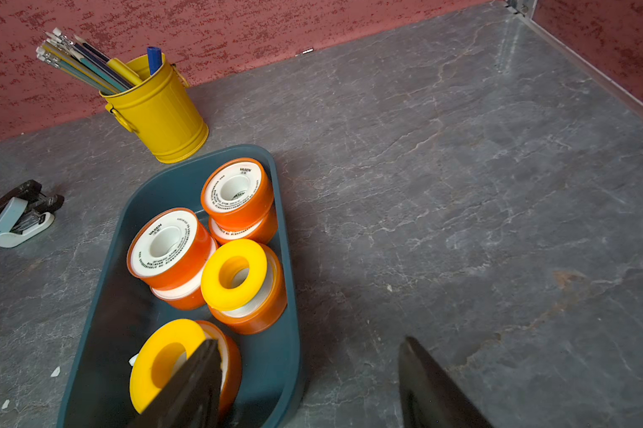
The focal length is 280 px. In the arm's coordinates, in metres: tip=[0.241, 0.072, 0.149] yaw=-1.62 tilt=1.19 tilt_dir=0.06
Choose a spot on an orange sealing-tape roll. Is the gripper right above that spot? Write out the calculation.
Orange sealing-tape roll: at (250, 195)
Going straight down, the gripper lands at: (357, 408)
Gap right in the image ~ -0.080 m
Gap up in the image ~ 0.154 m
Image right, in the arm's axes = (cos(yaw), sin(yaw)) = (cos(-1.62), sin(-1.62)) = (-0.049, -0.999)
Image up, in the arm's axes = (-sin(yaw), cos(yaw)) = (0.999, -0.049)
Move = gap right * image right + gap up * image up = -0.080 * (-0.049, -0.999) + 0.154 * (0.999, -0.049) = (0.158, 0.072) m
Target = tip + move = (0.241, 0.072) + (0.158, 0.072) = (0.399, 0.144) m
Distance to move = sqrt(0.158**2 + 0.072**2) = 0.174 m
Lined up (within 0.02 m)? 0.174 >= 0.02, so no
